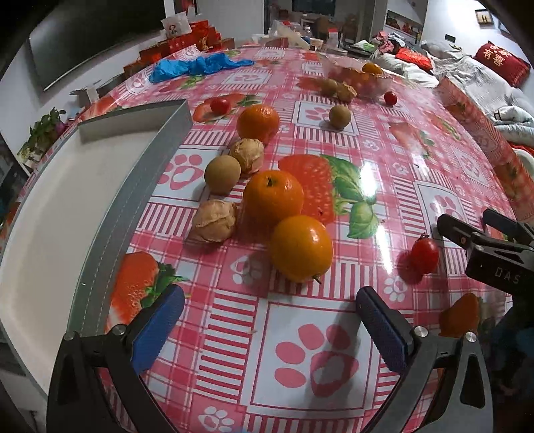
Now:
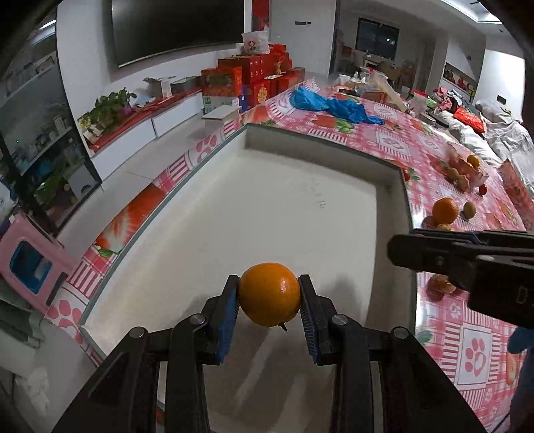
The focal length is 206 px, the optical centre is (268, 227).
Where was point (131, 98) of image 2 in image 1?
[61, 115]
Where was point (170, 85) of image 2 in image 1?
[96, 90]
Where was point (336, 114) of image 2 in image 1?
[193, 72]
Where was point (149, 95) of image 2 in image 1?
[79, 105]
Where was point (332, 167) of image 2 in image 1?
[135, 130]
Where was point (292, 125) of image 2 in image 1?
[137, 102]
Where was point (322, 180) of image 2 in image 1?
[118, 148]
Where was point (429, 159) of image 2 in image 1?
[299, 81]
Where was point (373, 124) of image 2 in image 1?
[237, 68]
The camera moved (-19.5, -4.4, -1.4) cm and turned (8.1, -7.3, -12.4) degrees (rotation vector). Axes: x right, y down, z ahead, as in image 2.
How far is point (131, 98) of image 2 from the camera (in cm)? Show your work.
Match in image 1: (61, 115)
Lens distortion: too large to triangulate
Depth ≈ 108.6 cm
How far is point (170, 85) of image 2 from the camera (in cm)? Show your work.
Match in image 1: (96, 90)
Lens distortion: too large to triangulate
Depth ≈ 127.6 cm
